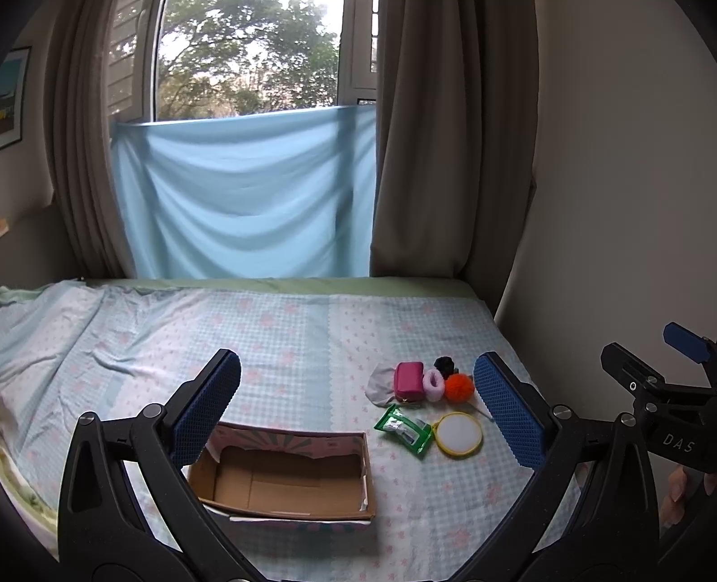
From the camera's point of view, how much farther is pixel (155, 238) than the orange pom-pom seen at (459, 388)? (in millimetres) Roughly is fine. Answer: 509 mm
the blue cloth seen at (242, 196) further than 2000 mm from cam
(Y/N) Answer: N
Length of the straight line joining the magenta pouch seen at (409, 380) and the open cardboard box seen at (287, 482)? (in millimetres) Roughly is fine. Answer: 361 mm
